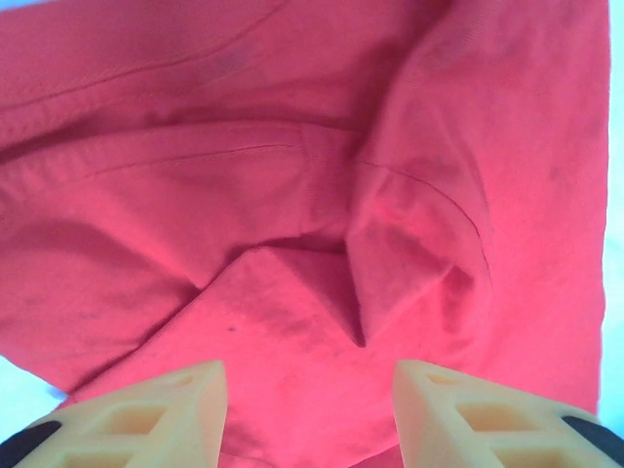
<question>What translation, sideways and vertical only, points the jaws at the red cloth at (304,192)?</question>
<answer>Left 0.1 cm, then up 3.1 cm</answer>
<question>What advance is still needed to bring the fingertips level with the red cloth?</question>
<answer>4.9 cm</answer>
